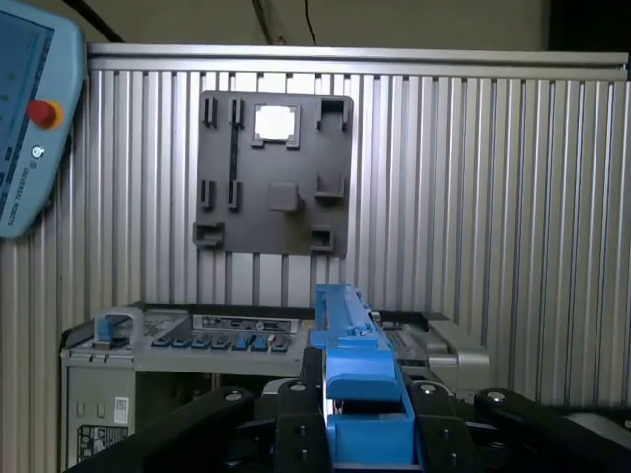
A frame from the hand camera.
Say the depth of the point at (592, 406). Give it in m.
0.540 m

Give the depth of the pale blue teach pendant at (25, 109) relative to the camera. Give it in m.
0.498 m

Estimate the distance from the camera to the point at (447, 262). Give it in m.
0.533 m

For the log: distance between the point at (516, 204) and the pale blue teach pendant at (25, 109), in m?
0.660 m

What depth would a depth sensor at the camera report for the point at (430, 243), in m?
0.533 m

